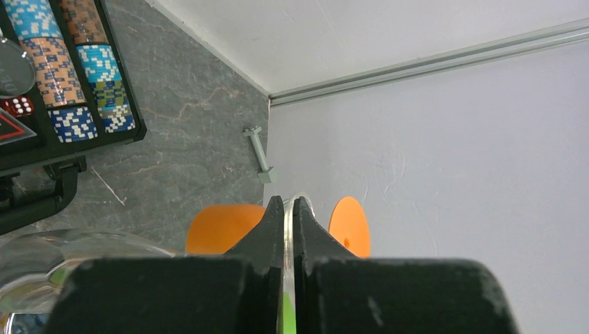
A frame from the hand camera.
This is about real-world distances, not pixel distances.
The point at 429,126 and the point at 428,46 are 165 millimeters apart.
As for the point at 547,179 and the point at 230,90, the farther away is the point at 230,90.
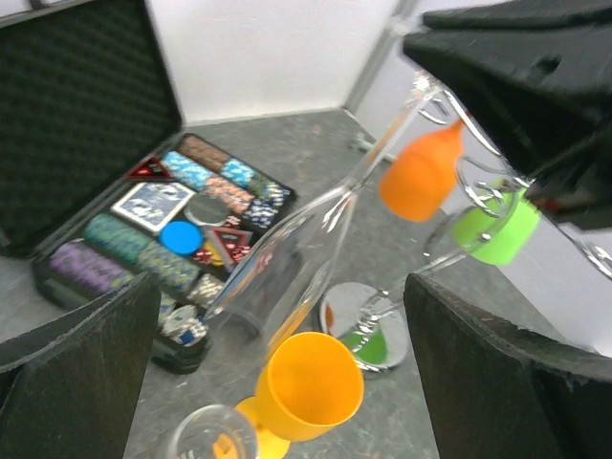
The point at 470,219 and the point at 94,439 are 461 millimeters apart.
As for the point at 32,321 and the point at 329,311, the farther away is the point at 329,311.
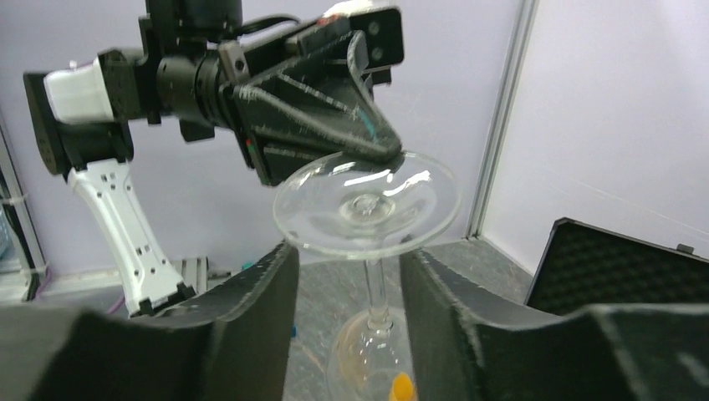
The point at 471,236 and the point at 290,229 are 999 millimeters apart.
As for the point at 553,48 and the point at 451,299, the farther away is the point at 553,48.
